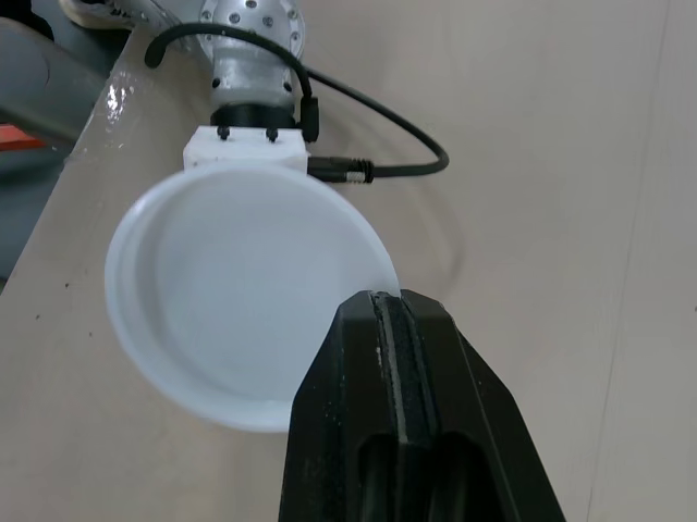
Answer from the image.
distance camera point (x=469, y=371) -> 6.5 cm
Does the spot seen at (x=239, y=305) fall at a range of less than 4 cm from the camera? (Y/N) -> N
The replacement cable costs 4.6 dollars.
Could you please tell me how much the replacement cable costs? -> The replacement cable costs 4.6 dollars.
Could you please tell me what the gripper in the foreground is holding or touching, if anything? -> It seems to be at a white round dish's rim.
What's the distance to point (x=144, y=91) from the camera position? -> 27.8 cm
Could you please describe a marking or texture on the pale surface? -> The pale surface has a faint, thin line running down its right side and a few small dark specks on the left.
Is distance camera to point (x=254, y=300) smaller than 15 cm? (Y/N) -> Y
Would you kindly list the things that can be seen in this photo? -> In view are a black gripper, a white round dish-like object, a white mounting block, a silver robot arm part, a black cable and a pale beige surface.
